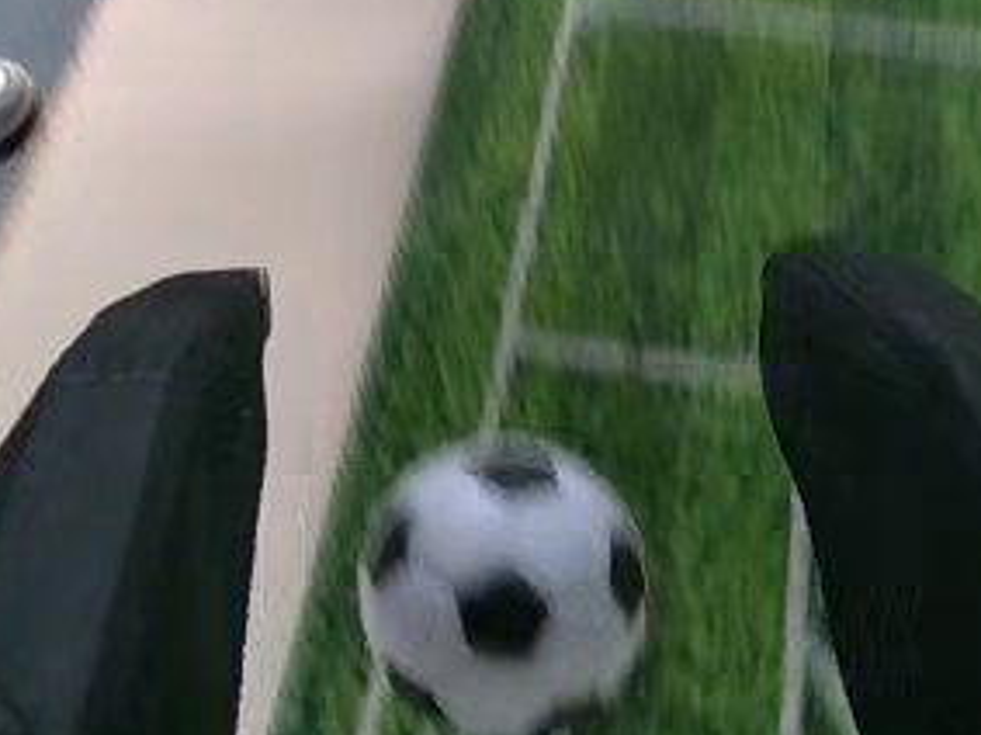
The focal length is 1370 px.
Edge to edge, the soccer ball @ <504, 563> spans two centimetres.
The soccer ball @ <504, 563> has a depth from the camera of ten centimetres.
